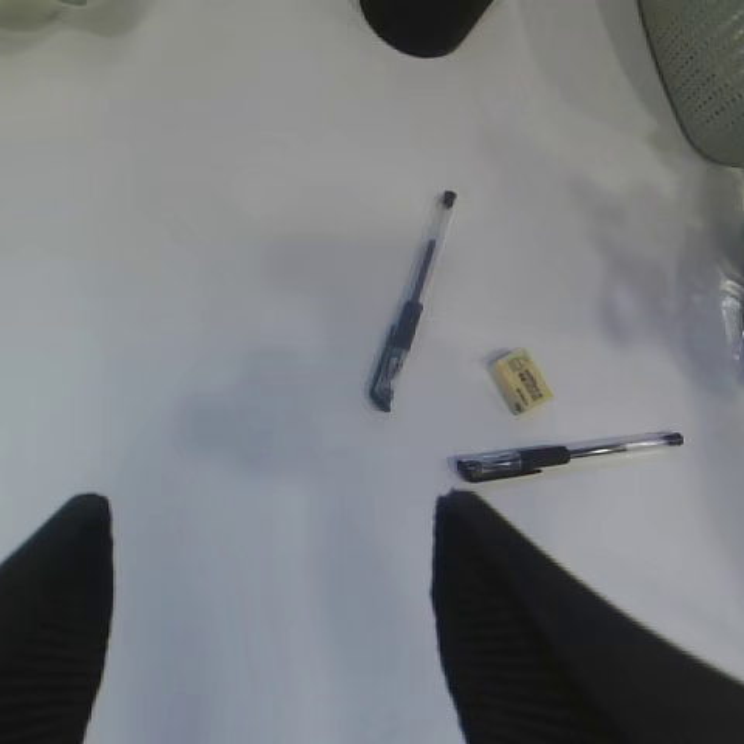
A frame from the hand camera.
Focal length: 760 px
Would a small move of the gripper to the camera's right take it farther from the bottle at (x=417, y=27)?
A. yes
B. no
B. no
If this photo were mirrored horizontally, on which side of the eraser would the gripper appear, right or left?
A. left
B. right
B. right
